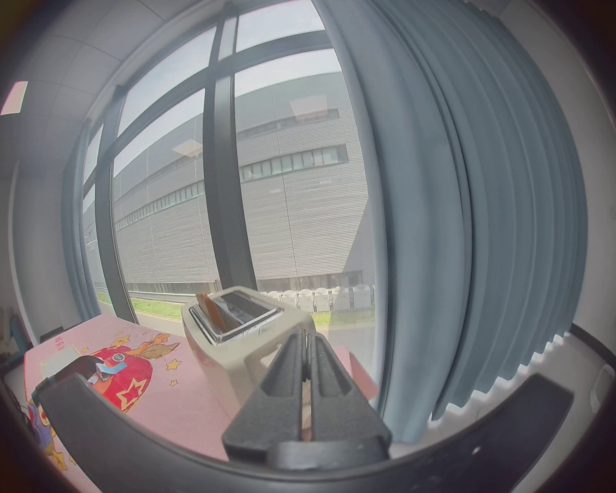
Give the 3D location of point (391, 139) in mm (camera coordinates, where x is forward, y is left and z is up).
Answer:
(347, -209, 266)

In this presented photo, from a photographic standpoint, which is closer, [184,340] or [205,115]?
[184,340]

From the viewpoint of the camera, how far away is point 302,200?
2.057ft

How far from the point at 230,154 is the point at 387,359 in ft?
3.188

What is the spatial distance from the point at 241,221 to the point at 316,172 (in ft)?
1.192

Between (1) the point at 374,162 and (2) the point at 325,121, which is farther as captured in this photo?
(2) the point at 325,121

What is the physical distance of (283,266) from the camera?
0.684 m

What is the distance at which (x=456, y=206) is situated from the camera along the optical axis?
297mm

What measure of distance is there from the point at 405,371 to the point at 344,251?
47.2 centimetres

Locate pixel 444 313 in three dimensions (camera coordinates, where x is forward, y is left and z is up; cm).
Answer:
(32.7, -34.0, -16.8)

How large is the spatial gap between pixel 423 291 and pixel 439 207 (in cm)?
20.4

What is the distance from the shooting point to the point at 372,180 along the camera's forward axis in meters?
0.375

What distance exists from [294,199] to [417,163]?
0.437 meters

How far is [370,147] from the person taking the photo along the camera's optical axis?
1.195 ft

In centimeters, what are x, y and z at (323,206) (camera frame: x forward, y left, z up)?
(61.8, -5.7, 14.9)

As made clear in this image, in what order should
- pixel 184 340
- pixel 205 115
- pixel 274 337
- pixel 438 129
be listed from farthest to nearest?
pixel 205 115 → pixel 184 340 → pixel 438 129 → pixel 274 337

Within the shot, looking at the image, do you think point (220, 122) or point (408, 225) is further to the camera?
point (220, 122)

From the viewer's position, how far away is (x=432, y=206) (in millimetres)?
316

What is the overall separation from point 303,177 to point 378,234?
14.84 inches

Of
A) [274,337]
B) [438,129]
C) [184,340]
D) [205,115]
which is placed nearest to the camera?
[274,337]

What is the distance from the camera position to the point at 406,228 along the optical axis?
0.349 m

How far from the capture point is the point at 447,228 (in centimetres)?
31.2

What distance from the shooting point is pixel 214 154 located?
1.787 feet
